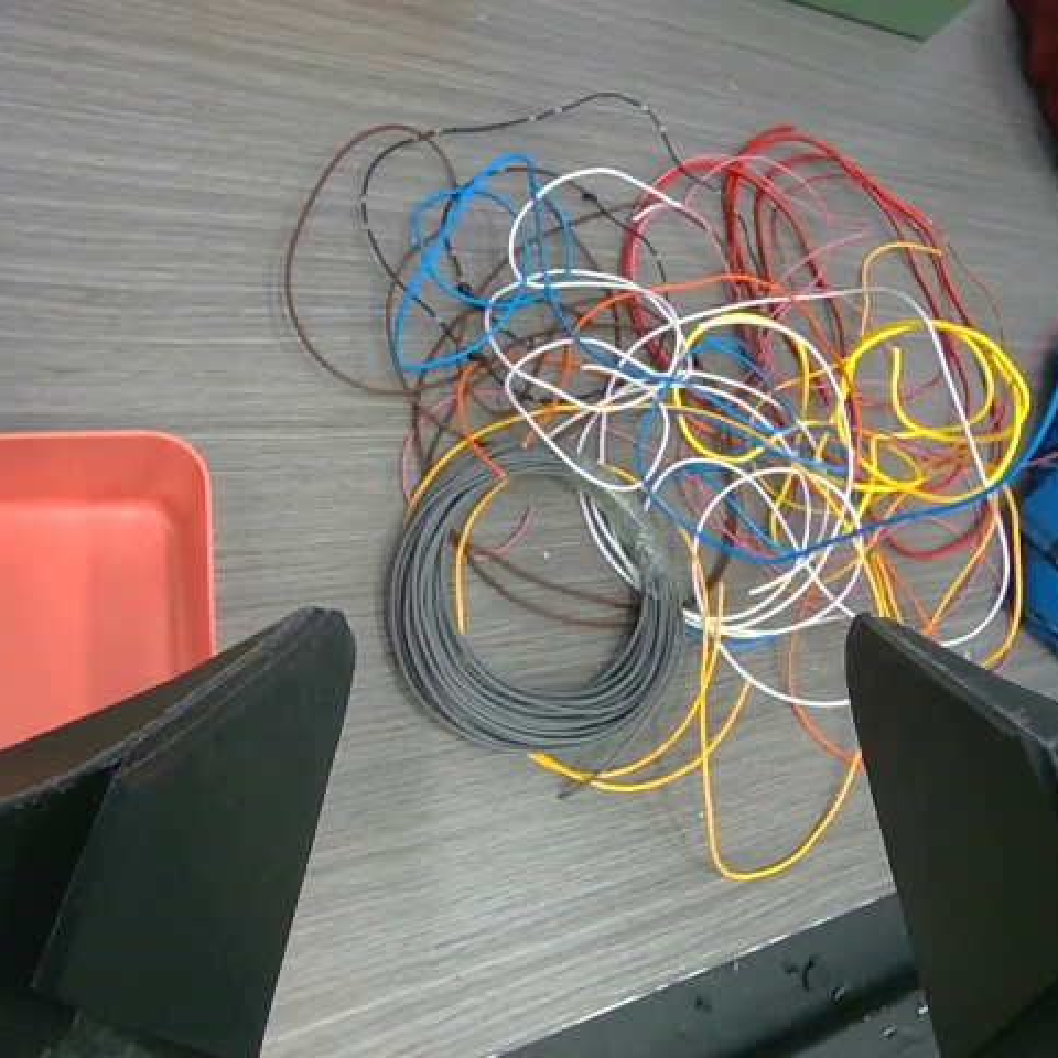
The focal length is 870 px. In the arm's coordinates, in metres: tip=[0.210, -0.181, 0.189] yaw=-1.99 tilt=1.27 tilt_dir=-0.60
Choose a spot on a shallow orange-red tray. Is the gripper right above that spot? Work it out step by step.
Shallow orange-red tray: at (58, 545)
Where the gripper would land: (345, 740)
Error right in the picture ≈ -0.094 m
Error up in the picture ≈ 0.053 m
Picture right, in the arm's axes = (cos(yaw), sin(yaw)) = (cos(-1.99), sin(-1.99)) = (-0.407, -0.913)
Picture up, in the arm's axes = (-sin(yaw), cos(yaw)) = (0.913, -0.407)
Move = error right × picture right + error up × picture up = -0.094 × (-0.407, -0.913) + 0.053 × (0.913, -0.407) = (0.087, 0.064) m
Goal = tip + move = (0.210, -0.181) + (0.087, 0.064) = (0.297, -0.117) m
Length of the move = √(0.087² + 0.064²) = 0.108 m
Lined up (within 0.02 m)? 0.108 ≥ 0.02, so no
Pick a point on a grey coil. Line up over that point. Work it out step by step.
Grey coil: at (470, 699)
Where the gripper would land: (345, 740)
Error right in the picture ≈ 0.040 m
Error up in the picture ≈ 0.016 m
Picture right, in the arm's axes = (cos(yaw), sin(yaw)) = (cos(-1.99), sin(-1.99)) = (-0.407, -0.913)
Picture up, in the arm's axes = (-sin(yaw), cos(yaw)) = (0.913, -0.407)
Move = error right × picture right + error up × picture up = 0.040 × (-0.407, -0.913) + 0.016 × (0.913, -0.407) = (-0.002, -0.043) m
Goal = tip + move = (0.210, -0.181) + (-0.002, -0.043) = (0.208, -0.224) m
Length of the move = √((-0.002)² + (-0.043)²) = 0.043 m
Lined up before moving (within 0.02 m)? 0.043 ≥ 0.02, so no
